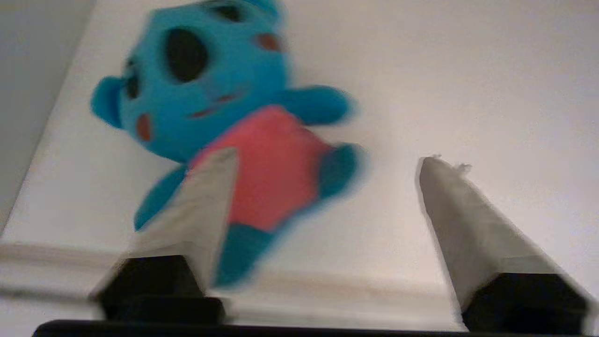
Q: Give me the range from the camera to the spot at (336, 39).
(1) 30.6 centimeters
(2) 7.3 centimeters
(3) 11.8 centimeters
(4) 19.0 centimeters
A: (1)
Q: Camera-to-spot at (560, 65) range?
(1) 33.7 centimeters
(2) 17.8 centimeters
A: (1)
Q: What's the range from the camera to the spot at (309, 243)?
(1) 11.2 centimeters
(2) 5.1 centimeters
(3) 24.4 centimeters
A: (3)
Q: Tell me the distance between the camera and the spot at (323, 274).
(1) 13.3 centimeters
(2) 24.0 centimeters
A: (2)
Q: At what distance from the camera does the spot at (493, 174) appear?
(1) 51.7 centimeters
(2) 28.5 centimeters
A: (2)
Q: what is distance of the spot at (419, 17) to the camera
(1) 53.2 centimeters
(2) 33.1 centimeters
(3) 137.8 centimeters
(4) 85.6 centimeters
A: (2)
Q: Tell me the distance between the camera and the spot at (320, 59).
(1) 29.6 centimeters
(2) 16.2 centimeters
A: (1)
